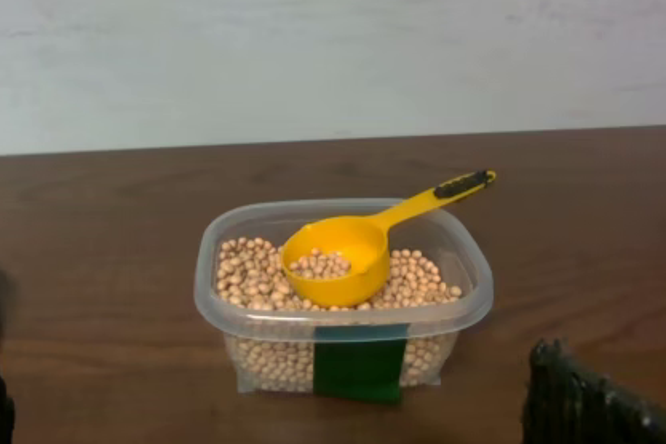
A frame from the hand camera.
Robot self-check: advance 4.9 in in gripper direction; still short of the scoop?
Options: No | Yes
Answer: Yes
In this wrist-cam shot, is the green label on the left or the right side of the fingers?
Options: right | left
Answer: right
What's the approach distance from the fingertips to the green label?
Options: 9 in | 6 in
Answer: 6 in
